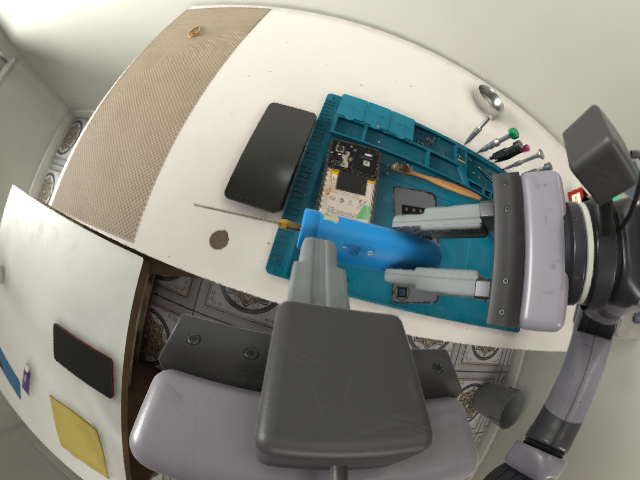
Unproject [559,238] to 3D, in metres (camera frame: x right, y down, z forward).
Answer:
(0.130, -0.001, 0.085)

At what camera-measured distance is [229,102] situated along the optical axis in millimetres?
324

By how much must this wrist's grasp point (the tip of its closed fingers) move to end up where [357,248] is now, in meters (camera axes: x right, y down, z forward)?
(0.030, -0.005, 0.017)

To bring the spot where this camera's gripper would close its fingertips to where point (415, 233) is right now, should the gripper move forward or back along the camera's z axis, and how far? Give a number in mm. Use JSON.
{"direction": "forward", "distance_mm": 34}

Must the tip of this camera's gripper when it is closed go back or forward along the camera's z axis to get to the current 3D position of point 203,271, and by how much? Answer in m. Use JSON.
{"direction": "forward", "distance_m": 0.119}

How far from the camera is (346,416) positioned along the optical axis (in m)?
0.032

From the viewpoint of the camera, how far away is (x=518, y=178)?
111 mm

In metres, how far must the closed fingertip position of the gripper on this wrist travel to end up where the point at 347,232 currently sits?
0.034

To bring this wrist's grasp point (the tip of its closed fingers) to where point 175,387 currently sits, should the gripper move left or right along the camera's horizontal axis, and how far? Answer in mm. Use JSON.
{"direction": "left", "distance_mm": 33}

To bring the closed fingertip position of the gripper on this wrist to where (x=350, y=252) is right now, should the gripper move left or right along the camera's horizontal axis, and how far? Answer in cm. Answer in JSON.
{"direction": "right", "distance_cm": 2.5}

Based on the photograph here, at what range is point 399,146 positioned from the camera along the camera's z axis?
34.1 cm

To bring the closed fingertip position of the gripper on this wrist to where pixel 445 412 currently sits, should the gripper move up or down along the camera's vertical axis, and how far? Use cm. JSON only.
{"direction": "down", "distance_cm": 4.0}

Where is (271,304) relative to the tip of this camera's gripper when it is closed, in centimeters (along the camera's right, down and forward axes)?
(-20.4, 26.4, 83.5)

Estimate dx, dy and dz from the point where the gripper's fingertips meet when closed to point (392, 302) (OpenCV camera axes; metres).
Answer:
(0.097, 0.070, 0.139)

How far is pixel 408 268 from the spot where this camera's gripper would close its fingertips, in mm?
82

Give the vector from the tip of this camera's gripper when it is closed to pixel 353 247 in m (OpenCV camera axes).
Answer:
(0.027, -0.005, 0.016)

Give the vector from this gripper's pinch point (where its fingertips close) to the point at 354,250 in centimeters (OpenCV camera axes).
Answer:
(2.8, -0.3, 1.7)
